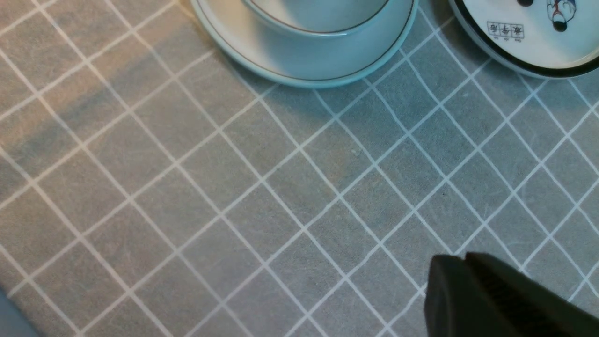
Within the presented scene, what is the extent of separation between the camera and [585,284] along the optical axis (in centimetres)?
36.3

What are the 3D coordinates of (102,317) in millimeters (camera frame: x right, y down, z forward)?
(-136, 94, 283)

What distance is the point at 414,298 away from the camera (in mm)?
330

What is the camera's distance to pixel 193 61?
31.4 centimetres

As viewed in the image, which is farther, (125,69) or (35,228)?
(125,69)

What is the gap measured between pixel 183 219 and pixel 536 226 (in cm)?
28.7

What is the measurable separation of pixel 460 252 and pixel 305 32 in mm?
209

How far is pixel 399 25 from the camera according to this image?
33.4 cm

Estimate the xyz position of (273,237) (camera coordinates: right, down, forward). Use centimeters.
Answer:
(-2.6, 4.5, 31.3)

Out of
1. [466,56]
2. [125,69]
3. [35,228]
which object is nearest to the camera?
[35,228]

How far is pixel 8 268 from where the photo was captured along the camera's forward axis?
0.274 m

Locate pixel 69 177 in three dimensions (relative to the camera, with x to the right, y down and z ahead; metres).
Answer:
(-0.161, 0.001, 0.288)

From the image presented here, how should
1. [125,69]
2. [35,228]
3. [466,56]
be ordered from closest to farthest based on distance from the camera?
[35,228] → [125,69] → [466,56]

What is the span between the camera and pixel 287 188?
0.319 metres

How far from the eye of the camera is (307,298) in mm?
313

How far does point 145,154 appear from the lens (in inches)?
11.81

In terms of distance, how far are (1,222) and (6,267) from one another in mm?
29

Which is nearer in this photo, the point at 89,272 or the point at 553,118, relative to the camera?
the point at 89,272

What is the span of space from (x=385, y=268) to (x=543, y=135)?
7.30 inches

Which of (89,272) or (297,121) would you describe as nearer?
(89,272)

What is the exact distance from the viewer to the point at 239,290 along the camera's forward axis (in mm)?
304

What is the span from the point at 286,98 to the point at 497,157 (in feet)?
0.605

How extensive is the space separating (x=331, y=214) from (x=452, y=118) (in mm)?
132
